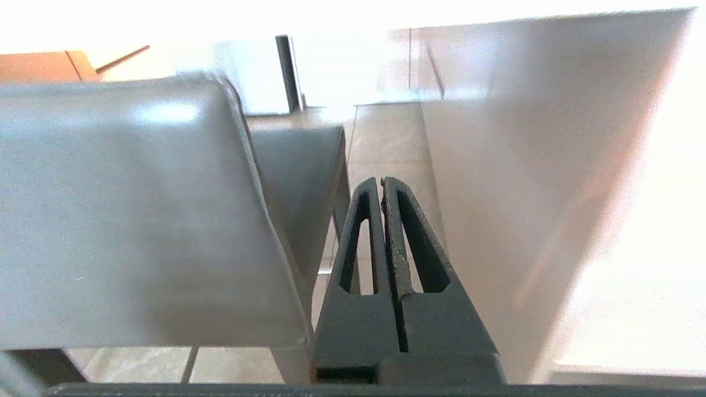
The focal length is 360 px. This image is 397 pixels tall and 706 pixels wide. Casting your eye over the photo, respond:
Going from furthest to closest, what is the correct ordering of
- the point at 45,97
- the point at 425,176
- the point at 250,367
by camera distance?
the point at 425,176, the point at 250,367, the point at 45,97

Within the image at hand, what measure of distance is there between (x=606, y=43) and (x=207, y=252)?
1.024 ft

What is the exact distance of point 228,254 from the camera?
272mm

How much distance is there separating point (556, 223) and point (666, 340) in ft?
0.58

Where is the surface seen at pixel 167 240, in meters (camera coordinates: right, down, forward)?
(-0.142, 0.030, 0.264)

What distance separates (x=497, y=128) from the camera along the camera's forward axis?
19.07 inches

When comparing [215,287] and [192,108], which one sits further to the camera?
[215,287]

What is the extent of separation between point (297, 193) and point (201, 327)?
213 mm

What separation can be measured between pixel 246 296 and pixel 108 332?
158mm

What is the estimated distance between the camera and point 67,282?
296mm

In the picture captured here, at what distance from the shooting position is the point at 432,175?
150.3 centimetres

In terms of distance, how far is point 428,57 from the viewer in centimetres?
134.3

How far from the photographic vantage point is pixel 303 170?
52.9 cm

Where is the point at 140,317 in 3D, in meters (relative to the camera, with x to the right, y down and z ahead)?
(-0.200, 0.108, 0.323)

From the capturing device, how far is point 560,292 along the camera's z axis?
0.31 metres

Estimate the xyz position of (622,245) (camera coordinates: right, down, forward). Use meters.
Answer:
(0.194, 0.033, 0.256)

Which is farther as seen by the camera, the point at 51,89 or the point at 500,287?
the point at 500,287

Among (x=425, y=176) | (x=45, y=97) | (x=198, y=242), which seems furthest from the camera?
(x=425, y=176)

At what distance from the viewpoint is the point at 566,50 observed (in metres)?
0.28

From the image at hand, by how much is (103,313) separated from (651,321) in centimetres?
50.4

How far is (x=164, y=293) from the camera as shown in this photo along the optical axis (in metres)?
0.30

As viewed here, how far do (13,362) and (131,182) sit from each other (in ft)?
1.15

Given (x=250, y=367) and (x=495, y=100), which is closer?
(x=495, y=100)
